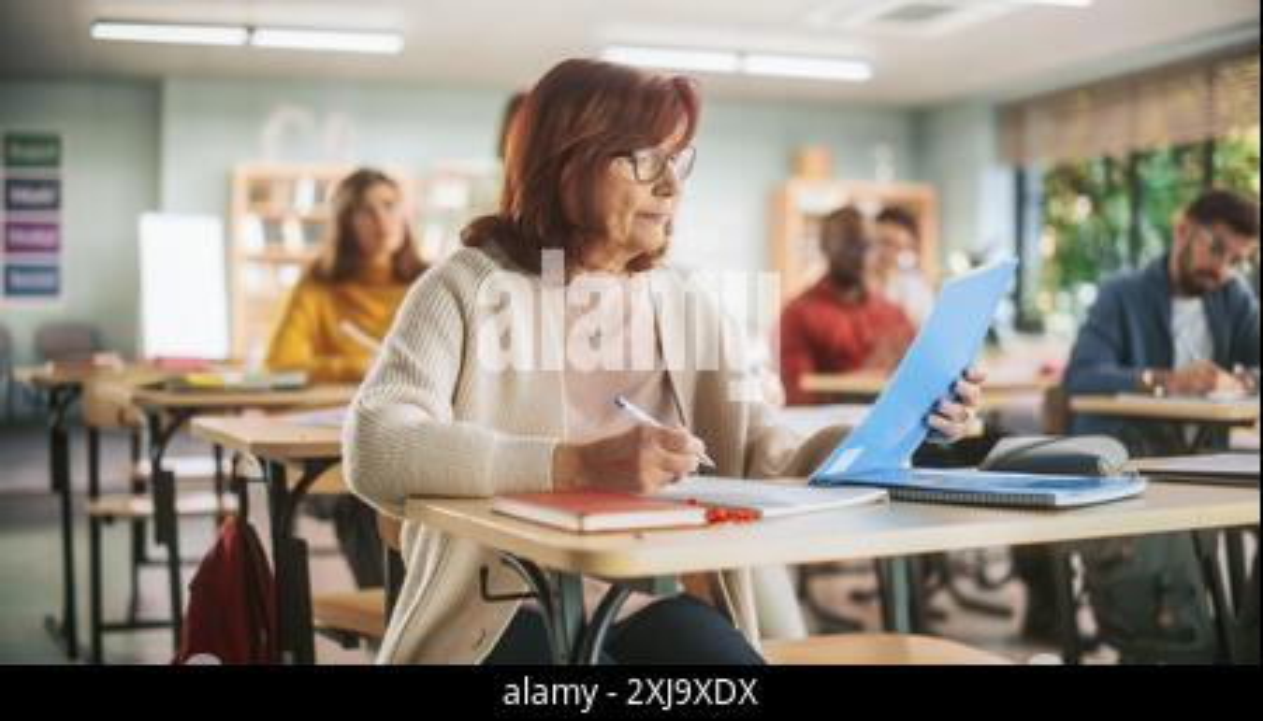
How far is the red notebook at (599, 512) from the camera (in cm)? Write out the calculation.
Edge pixels: (493, 511), (706, 511)
True span ≈ 16.0 cm
Apparent span = 706 - 493 = 213 px
Focal length ≈ 1500 px
Depth = focal length * true span / apparent span = 1500 * 16.0 / 213 = 112.7 cm
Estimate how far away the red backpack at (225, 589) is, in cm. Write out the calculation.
Edge pixels: (229, 515), (229, 664)
True span ≈ 18.7 cm
Apparent span = 664 - 515 = 149 px
Depth = focal length * true span / apparent span = 1500 * 18.7 / 149 = 188.3 cm
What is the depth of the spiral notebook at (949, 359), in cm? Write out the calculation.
Edge pixels: (810, 478), (1144, 480)
True span ≈ 29.8 cm
Apparent span = sqrt((1144 - 810)^2 + (480 - 478)^2) = 334 px
Depth = focal length * true span / apparent span = 1500 * 29.8 / 334 = 133.8 cm
